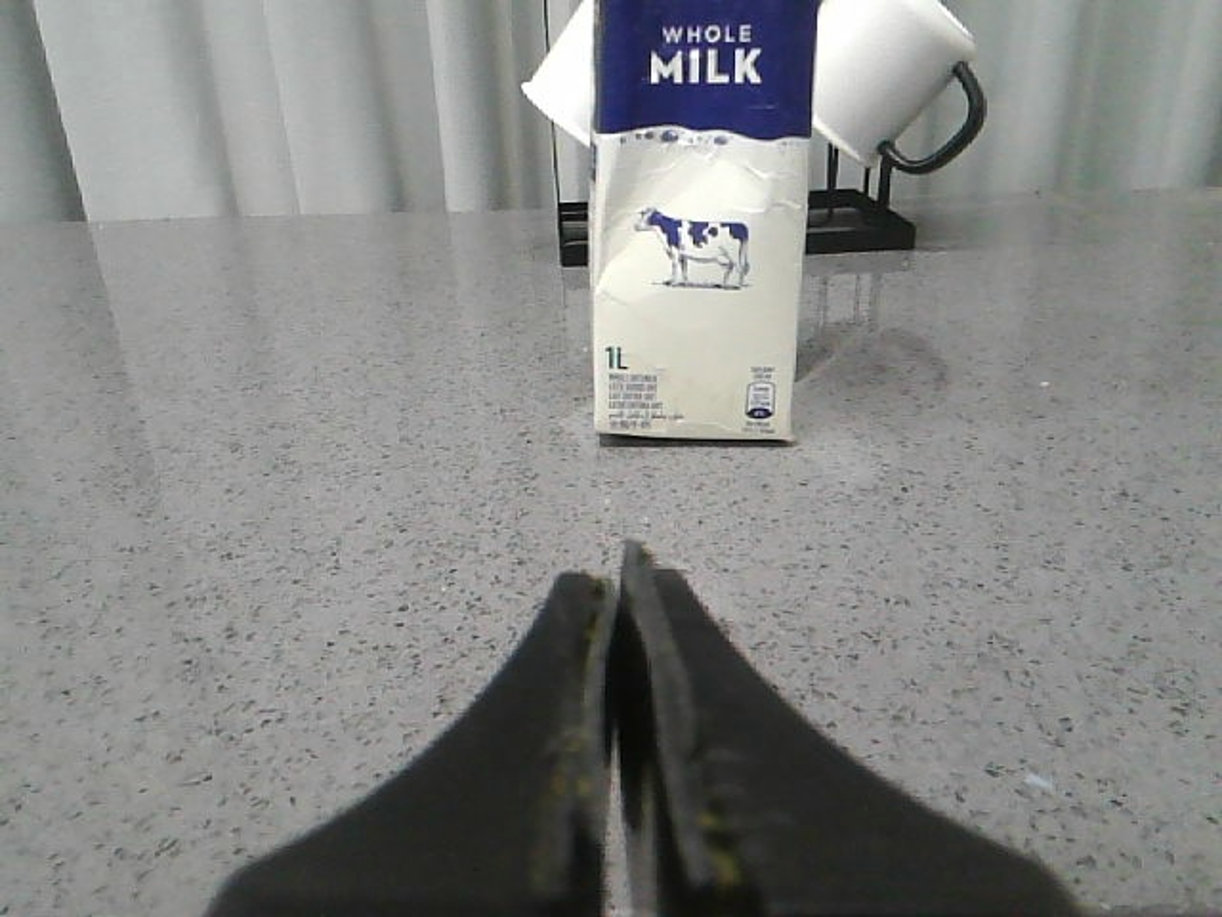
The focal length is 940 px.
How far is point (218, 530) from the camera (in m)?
0.307
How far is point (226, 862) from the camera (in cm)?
18.9
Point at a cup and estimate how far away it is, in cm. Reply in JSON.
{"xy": [888, 56], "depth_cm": 51.5}
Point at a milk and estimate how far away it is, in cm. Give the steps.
Pixel: (701, 115)
Edges: (590, 214), (804, 221)
Span in the image = √((804 − 590)² + (221 − 214)²) = 214 px
Actual span ≈ 7.1 cm
Distance from the camera = focal length × actual span / span in the image = 940 × 7.1 / 214 = 31.2 cm
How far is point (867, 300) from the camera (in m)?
0.509
